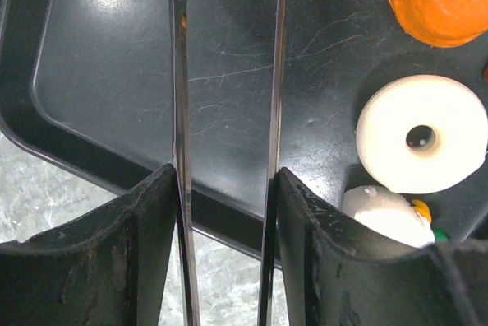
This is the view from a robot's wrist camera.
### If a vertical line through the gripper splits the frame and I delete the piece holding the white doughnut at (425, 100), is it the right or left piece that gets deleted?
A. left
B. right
B.

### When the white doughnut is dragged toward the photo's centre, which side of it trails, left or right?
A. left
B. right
B.

